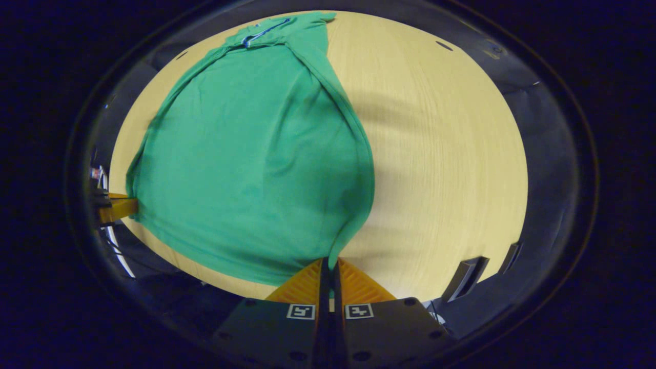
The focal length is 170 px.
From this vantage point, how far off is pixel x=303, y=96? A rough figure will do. 0.13 m
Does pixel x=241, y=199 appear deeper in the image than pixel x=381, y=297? yes
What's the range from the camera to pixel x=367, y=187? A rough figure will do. 0.13 m
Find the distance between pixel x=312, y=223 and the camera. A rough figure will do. 0.13 m
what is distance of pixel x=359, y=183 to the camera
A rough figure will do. 0.13 m
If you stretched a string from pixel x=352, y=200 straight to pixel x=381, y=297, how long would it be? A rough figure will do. 0.08 m
